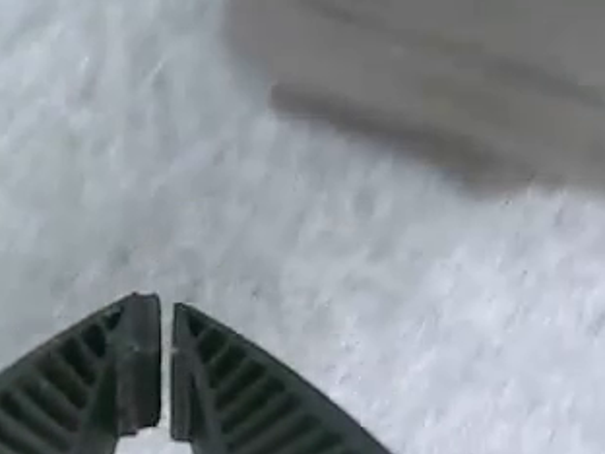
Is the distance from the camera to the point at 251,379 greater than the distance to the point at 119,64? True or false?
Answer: False
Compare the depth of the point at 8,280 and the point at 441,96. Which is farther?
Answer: The point at 8,280
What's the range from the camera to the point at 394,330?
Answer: 25.2 cm
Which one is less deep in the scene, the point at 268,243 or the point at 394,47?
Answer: The point at 394,47
